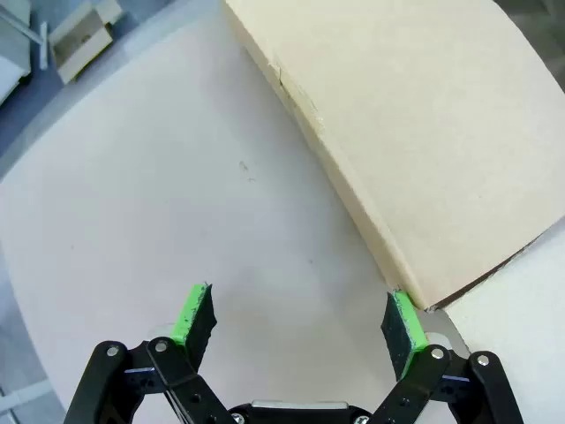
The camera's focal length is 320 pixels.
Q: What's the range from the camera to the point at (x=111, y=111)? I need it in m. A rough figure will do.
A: 0.28 meters
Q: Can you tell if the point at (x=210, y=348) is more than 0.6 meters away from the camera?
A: No
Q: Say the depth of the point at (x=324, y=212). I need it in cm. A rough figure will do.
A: 24 centimeters
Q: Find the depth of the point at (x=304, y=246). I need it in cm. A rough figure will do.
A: 24 centimeters
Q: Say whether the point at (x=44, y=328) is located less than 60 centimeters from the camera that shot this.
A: Yes
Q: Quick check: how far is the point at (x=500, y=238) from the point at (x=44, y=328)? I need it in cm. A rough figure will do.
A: 42 centimeters
